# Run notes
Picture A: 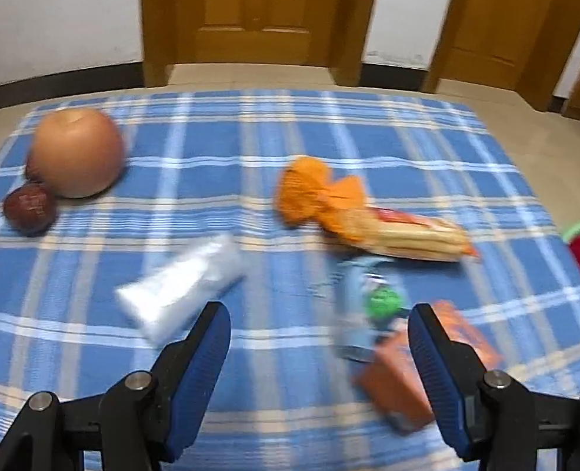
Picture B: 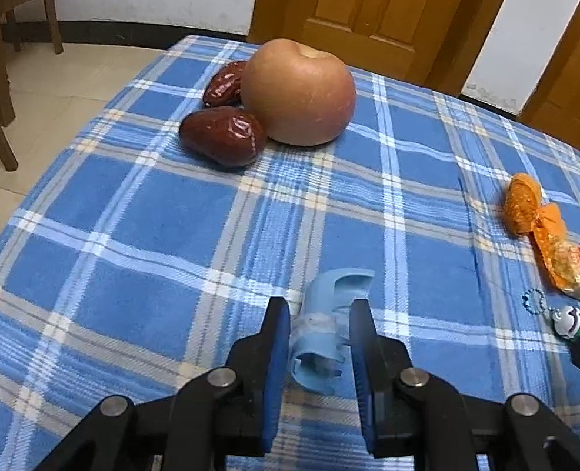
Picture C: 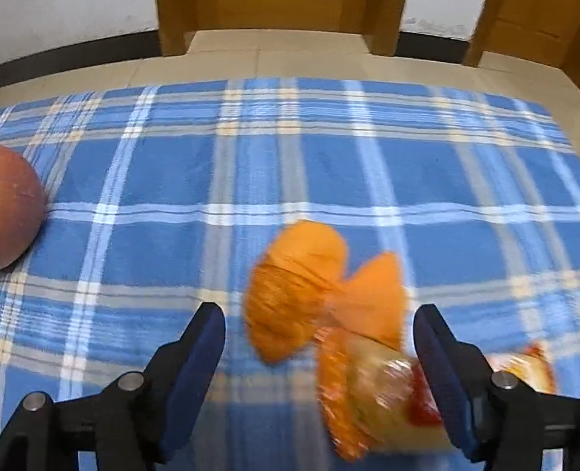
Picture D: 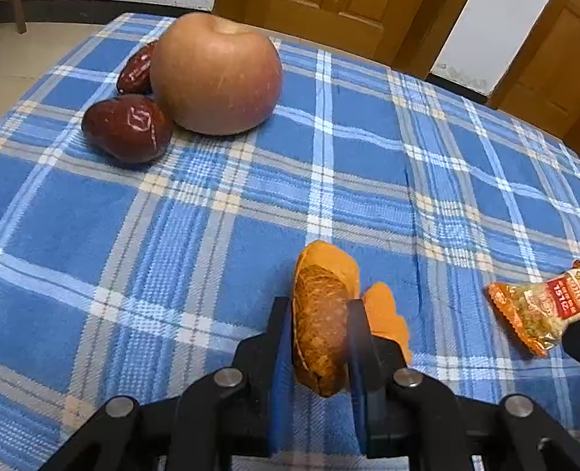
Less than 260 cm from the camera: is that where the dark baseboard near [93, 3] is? yes
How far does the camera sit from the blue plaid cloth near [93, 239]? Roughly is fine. 14 cm
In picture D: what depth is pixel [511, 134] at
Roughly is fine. 30 cm
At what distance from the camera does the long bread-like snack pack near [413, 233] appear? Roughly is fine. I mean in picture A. 21 cm
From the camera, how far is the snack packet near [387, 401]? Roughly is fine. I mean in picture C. 11 cm
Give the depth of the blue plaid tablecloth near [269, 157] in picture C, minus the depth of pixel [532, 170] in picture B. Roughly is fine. -8 cm
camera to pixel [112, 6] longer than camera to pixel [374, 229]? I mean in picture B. yes
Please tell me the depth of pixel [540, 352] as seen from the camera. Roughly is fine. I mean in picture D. 15 cm
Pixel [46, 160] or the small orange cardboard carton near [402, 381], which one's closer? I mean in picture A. the small orange cardboard carton near [402, 381]
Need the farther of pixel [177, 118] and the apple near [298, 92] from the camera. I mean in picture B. pixel [177, 118]
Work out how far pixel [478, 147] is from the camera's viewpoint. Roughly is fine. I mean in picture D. 27 cm
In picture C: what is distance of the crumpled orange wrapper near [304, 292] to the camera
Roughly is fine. 13 cm
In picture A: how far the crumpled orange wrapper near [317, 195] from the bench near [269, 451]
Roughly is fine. 16 cm
